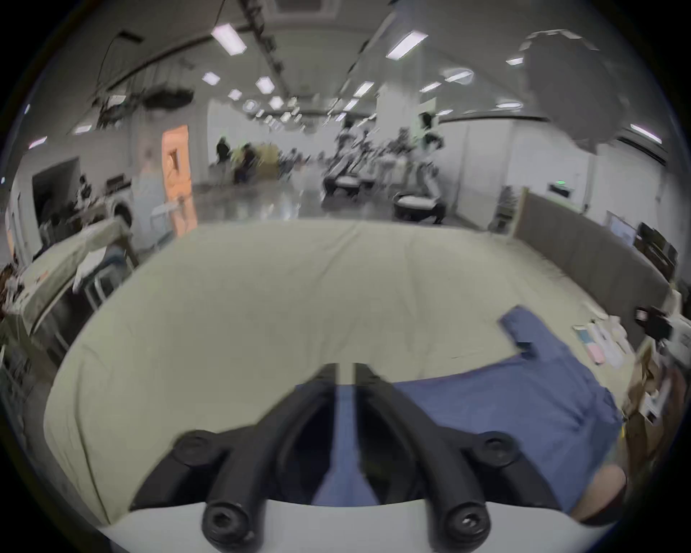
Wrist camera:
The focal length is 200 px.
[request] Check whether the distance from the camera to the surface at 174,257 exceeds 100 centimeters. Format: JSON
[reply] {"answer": false}
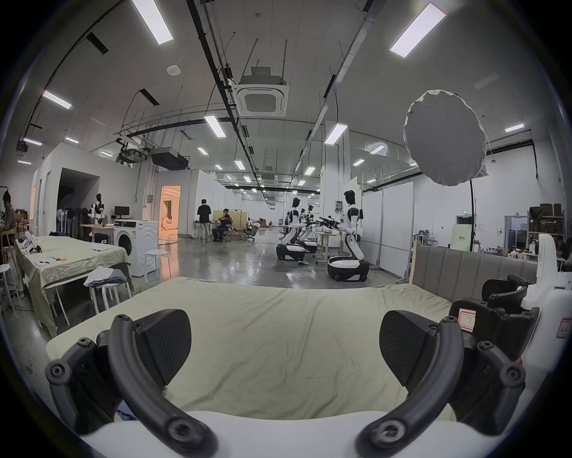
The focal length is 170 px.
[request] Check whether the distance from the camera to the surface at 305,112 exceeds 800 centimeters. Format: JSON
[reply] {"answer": false}
